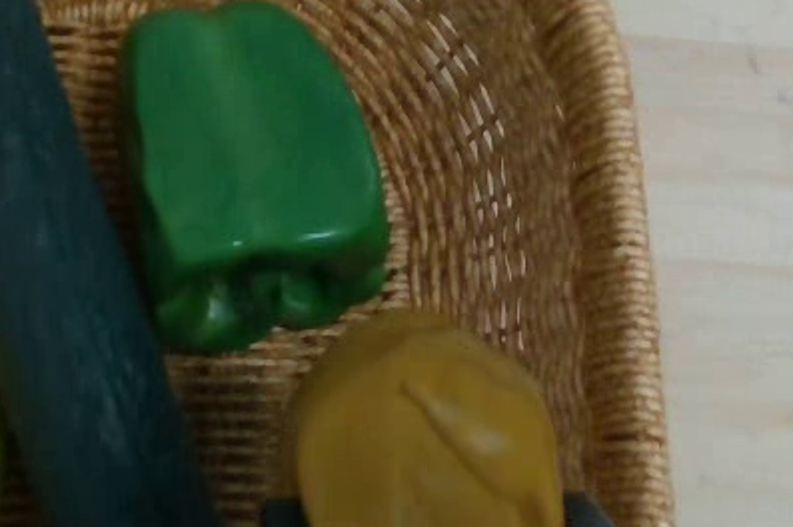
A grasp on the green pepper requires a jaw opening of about 0.06m.
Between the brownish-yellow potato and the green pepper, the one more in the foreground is the brownish-yellow potato.
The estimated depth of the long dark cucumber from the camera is 0.27m.
